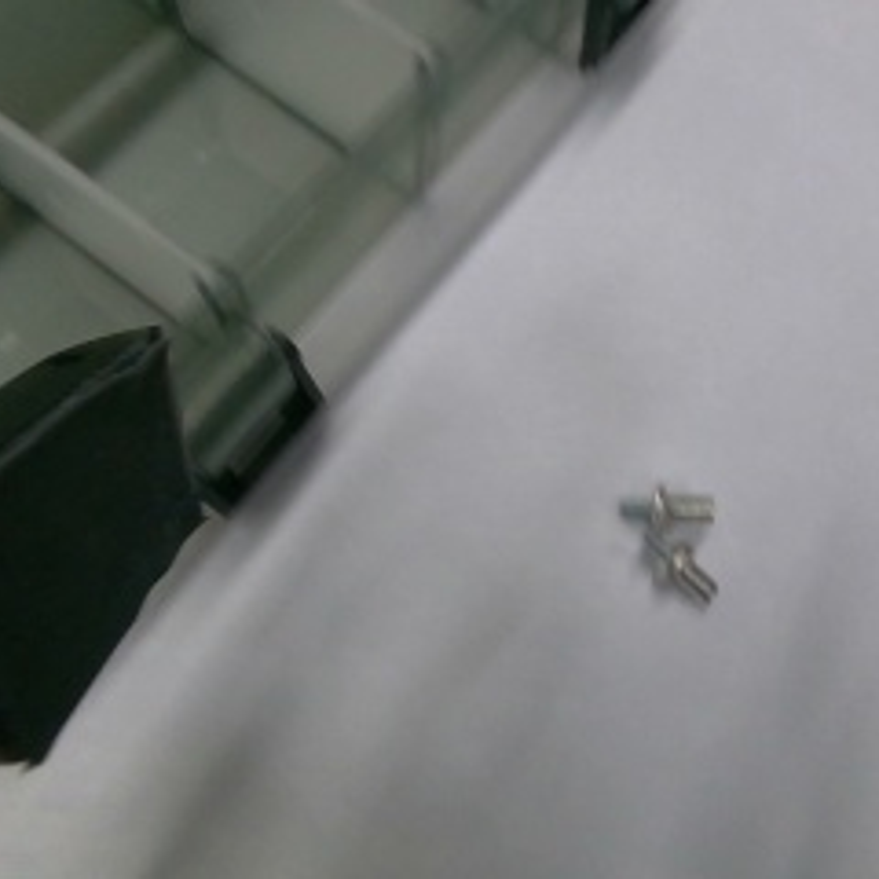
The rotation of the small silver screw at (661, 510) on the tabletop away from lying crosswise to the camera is 1°.
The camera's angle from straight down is 15°.
